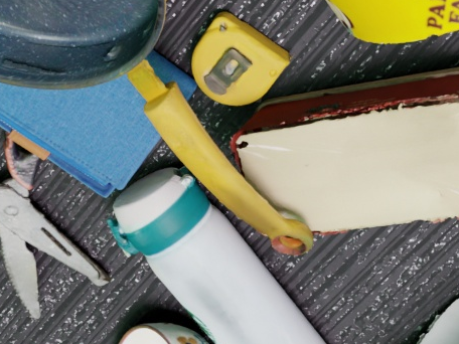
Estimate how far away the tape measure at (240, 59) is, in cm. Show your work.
Edge pixels: (199, 39), (269, 89)
True size ≈ 5.8 cm
Size in pixels = sqrt((269 - 199)^2 + (89 - 39)^2) = 86 px
Focal length ≈ 920 px
Distance = focal length * true size / size in pixels = 920 * 5.8 / 86 = 62.0 cm
